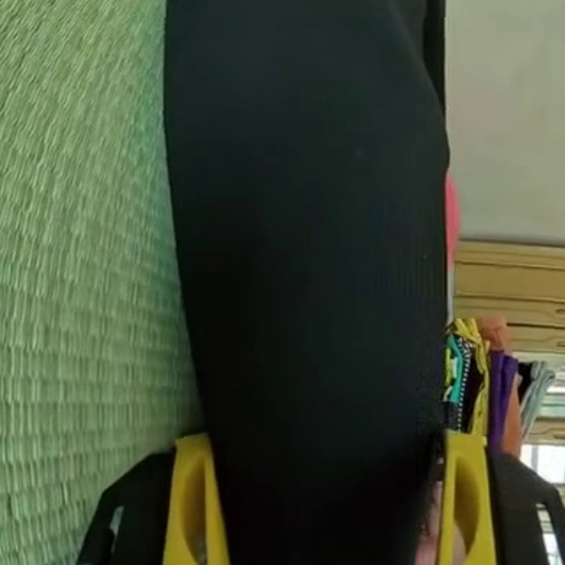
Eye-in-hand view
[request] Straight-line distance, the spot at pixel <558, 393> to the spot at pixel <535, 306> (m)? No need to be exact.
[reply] Approximately 0.4 m.
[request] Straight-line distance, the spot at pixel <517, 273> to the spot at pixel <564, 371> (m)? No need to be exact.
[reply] Approximately 0.5 m.
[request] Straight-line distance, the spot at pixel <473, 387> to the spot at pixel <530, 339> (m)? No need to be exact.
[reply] Approximately 0.9 m.
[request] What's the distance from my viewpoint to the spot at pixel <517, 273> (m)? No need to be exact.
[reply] Approximately 1.6 m.
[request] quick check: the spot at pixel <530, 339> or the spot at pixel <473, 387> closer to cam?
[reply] The spot at pixel <473, 387>.
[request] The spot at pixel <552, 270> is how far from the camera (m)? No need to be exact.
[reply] Approximately 1.6 m.
